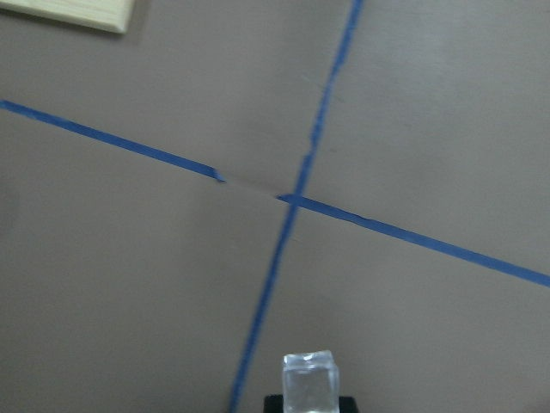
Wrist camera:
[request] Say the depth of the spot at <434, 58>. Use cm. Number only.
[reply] 38.0
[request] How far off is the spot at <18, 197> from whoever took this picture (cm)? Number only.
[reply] 42.3
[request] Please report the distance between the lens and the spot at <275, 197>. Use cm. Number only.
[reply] 39.2
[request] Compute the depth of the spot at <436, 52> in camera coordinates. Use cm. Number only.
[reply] 38.0
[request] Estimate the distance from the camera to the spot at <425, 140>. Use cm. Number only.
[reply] 37.9
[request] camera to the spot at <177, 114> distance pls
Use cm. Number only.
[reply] 40.6
